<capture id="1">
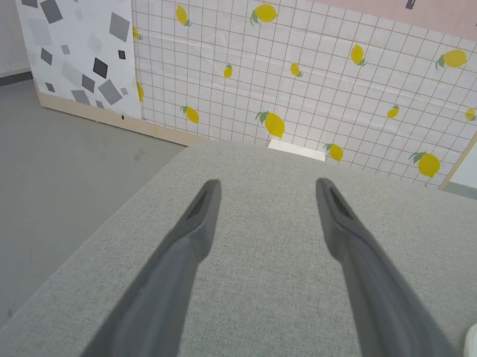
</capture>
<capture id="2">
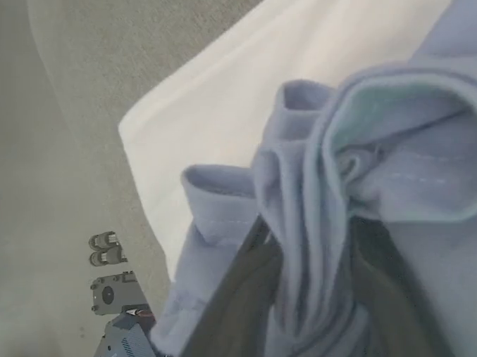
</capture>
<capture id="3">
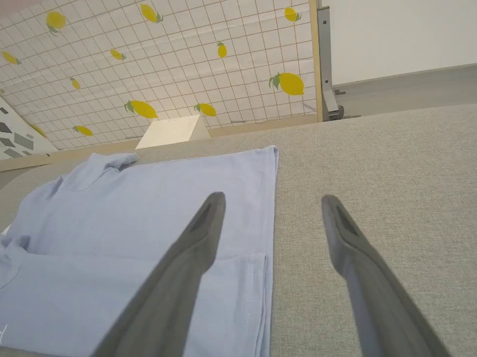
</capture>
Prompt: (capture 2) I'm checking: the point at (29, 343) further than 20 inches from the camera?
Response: Yes.

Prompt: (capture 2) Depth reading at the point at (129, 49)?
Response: 9.1 inches.

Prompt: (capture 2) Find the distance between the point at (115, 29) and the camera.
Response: 9.5 inches.

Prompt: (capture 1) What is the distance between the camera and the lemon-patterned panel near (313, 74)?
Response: 29.3 inches.

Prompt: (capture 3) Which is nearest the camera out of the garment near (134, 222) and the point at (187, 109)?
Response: The garment near (134, 222).

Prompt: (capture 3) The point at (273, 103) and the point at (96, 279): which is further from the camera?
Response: The point at (273, 103).

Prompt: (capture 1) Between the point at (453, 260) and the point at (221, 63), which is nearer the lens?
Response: The point at (453, 260).

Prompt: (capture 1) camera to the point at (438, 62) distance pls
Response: 24.7 inches.

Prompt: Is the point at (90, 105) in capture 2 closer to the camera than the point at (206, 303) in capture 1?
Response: No.

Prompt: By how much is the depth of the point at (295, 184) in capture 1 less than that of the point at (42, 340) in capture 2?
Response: 30.5 inches.

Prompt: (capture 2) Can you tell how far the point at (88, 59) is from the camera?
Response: 10.4 inches.

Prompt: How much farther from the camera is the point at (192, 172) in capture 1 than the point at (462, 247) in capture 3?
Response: 6.0 inches.

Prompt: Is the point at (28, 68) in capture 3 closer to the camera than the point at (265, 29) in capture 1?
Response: No.

